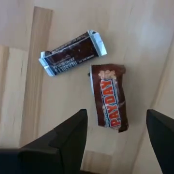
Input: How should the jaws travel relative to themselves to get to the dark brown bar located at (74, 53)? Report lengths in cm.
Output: left by 4.3, up by 3.2 and forward by 8.3
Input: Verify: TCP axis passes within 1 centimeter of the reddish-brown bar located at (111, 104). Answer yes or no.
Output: no
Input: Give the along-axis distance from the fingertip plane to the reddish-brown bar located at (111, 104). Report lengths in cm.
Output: 6.1
